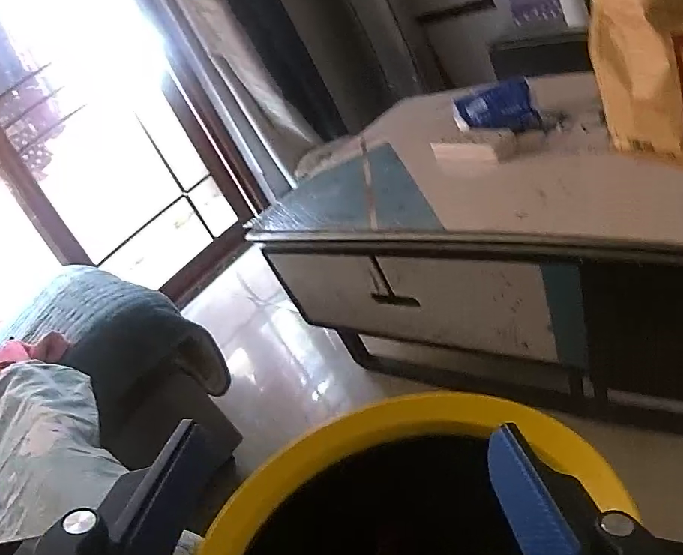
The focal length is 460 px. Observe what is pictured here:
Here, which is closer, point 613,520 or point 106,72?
point 613,520

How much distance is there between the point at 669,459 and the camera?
58.1 cm

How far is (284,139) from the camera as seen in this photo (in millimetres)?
1974

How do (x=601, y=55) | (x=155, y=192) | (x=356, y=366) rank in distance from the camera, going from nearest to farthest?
(x=601, y=55)
(x=356, y=366)
(x=155, y=192)

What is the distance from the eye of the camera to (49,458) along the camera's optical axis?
32.7cm

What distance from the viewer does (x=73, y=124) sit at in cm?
163.6

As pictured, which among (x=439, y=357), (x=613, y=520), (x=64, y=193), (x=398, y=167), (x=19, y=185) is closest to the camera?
(x=613, y=520)

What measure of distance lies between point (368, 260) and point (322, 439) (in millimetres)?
489

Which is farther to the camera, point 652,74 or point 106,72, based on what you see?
point 106,72

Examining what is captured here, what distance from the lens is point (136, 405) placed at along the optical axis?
2.736 ft

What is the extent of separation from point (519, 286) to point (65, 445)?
0.582 meters

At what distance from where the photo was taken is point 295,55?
6.327 ft

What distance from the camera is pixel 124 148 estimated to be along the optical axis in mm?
1811

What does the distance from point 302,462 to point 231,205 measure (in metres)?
1.989

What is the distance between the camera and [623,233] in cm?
45.7

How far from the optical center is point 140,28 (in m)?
1.730

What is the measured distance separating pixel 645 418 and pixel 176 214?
1966mm

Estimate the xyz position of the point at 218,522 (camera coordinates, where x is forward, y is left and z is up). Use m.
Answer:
(0.276, 0.086, -0.166)

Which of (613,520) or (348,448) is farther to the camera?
(348,448)

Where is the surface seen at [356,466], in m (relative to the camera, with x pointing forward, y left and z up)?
(0.304, -0.010, -0.132)

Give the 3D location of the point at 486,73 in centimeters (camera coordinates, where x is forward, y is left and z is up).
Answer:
(209.5, -72.3, 104.3)

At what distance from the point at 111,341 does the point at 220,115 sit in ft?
4.744

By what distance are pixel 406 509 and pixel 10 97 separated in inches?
79.03
